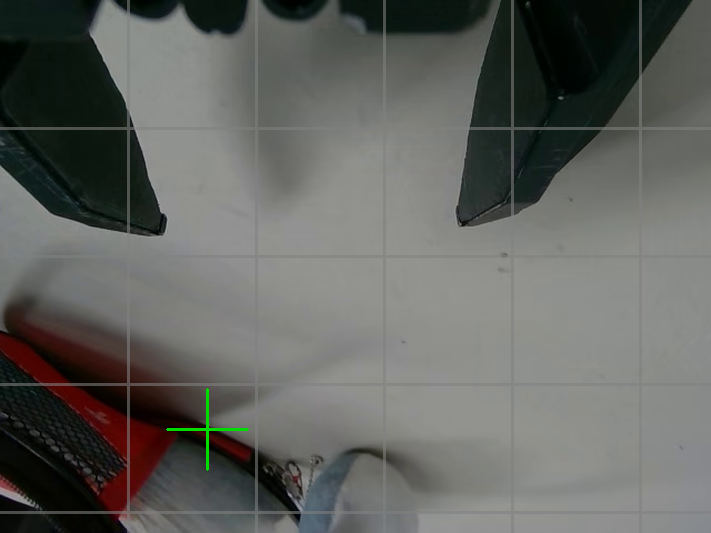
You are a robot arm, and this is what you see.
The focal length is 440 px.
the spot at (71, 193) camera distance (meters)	0.07
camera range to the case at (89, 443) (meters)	0.19
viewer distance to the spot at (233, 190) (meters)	0.14
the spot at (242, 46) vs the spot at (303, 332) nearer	spot at (242, 46)
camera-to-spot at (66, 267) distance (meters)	0.19
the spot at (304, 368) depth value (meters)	0.21
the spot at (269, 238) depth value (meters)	0.15
